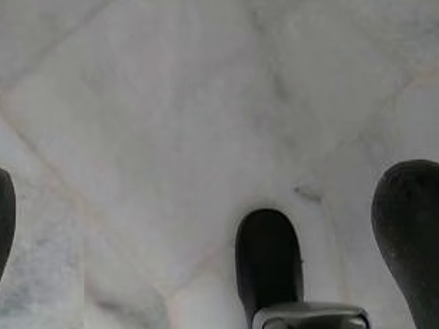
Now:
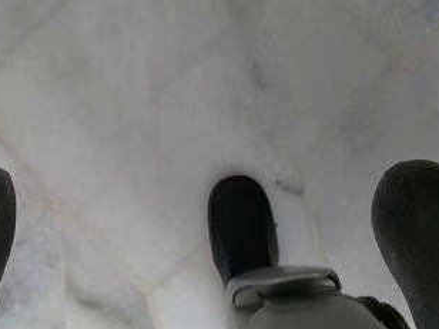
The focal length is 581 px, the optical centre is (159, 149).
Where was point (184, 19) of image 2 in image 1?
[209, 31]
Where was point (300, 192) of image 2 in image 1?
[318, 199]
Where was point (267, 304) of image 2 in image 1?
moved
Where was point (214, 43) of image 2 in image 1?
[237, 55]
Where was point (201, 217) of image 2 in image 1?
[222, 221]
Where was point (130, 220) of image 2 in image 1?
[151, 222]
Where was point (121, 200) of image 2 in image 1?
[144, 202]
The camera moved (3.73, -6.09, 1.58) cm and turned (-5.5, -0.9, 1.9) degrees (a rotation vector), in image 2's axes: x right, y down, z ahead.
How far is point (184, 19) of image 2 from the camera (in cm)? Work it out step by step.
In image 1: (209, 31)
Lens distortion: small
Without the rotation = (209, 31) rotated by (5.5, 0.9, -1.9) degrees = (215, -30)
Shift in y = -30 - 19 = -49 px
Pixels from centre = -30 - 149 = -179 px
Depth = (focal length × move down - pixels from centre × move ahead) / shift = (581 × (-6.09) - (-179) × 1.58) / (-49) = (-3538.29 - (-282.82)) / (-49) = -3255.47 / (-49) = 66.4 cm
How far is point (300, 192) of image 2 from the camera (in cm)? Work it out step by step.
In image 1: (318, 199)
Lens distortion: small
Without the rotation = (318, 199) rotated by (5.5, 0.9, -1.9) degrees = (328, 138)
Shift in y = 138 - 192 = -54 px
Pixels from centre = 138 - 149 = -11 px
Depth = (focal length × move down - pixels from centre × move ahead) / shift = (581 × (-6.09) - (-11) × 1.58) / (-54) = (-3538.29 - (-17.38)) / (-54) = -3520.91 / (-54) = 65.2 cm
